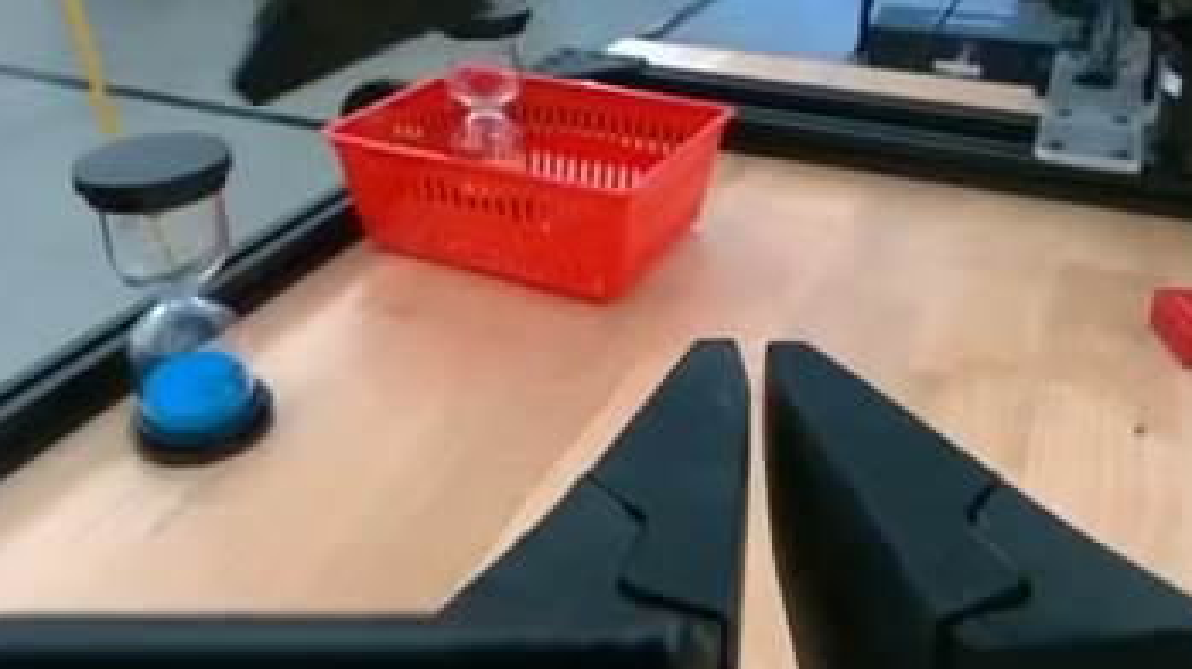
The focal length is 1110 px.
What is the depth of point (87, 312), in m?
2.075
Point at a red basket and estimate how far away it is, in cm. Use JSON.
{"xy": [561, 220], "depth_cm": 44.1}
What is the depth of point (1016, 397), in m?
0.394
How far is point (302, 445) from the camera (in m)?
0.369
